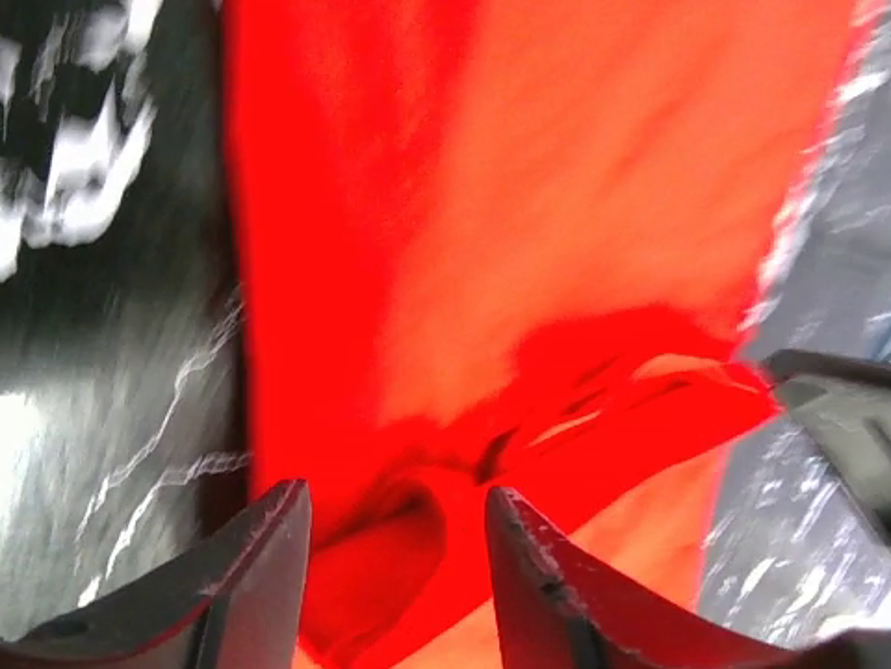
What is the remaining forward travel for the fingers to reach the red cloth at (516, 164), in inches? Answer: Approx. 4.0 inches.
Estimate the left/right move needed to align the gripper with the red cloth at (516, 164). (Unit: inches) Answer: Should be 1.3 inches to the right.
